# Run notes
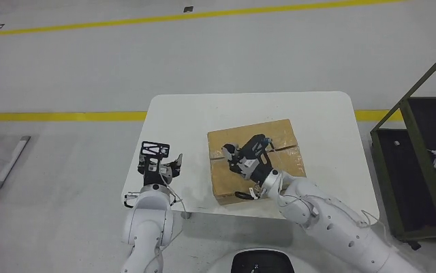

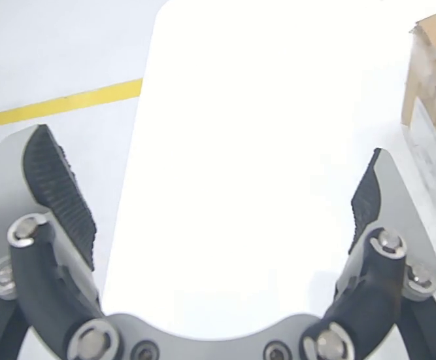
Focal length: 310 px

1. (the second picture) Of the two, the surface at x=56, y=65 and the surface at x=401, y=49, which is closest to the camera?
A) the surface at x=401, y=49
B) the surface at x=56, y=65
A) the surface at x=401, y=49
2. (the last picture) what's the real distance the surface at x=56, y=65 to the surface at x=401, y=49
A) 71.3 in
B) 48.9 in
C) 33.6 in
A) 71.3 in
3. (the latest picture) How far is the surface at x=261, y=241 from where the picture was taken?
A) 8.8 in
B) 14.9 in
B) 14.9 in
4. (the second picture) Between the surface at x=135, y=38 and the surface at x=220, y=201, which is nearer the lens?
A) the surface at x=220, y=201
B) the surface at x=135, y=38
A) the surface at x=220, y=201
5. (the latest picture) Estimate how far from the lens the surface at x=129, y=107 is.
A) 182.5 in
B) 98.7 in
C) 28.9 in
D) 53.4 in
D) 53.4 in
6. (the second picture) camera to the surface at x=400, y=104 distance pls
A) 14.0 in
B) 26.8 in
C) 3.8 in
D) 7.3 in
A) 14.0 in
